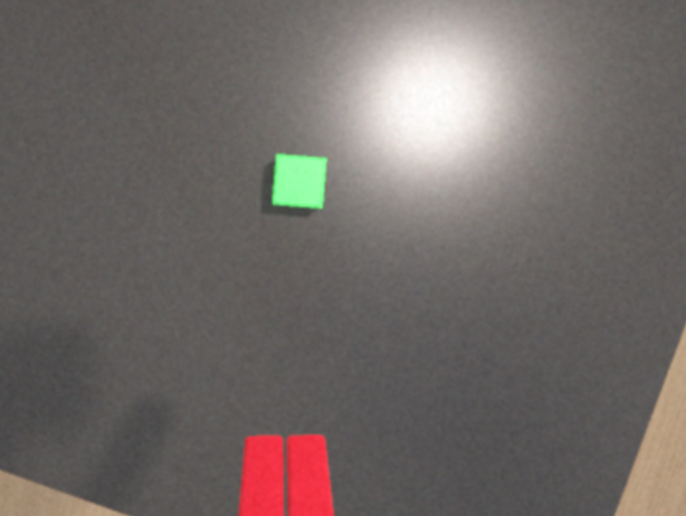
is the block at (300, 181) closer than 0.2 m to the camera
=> No.
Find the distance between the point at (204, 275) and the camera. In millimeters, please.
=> 286 mm.
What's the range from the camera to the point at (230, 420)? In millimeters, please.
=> 295 mm.
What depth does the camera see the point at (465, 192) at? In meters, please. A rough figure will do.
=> 0.29 m.
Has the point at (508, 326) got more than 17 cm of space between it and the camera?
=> Yes.
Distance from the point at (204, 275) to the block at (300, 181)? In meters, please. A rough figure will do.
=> 0.07 m.
